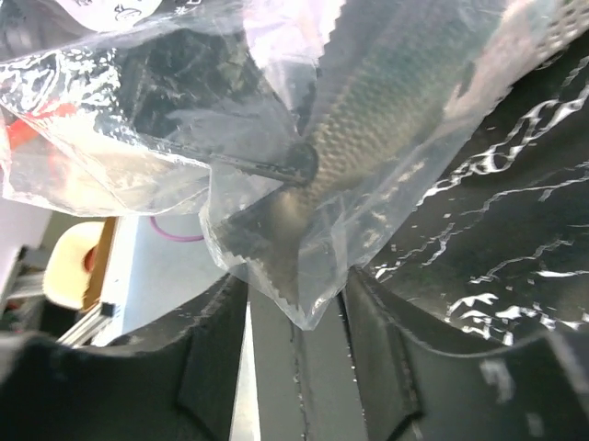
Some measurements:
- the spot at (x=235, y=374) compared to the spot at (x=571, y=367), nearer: The spot at (x=571, y=367)
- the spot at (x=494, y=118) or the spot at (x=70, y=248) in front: The spot at (x=494, y=118)
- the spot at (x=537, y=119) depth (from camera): 284 mm
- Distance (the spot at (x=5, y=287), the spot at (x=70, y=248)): 868 mm
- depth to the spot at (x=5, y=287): 1852 mm
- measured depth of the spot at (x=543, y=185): 263 mm
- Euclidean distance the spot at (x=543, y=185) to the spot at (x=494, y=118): 80 mm
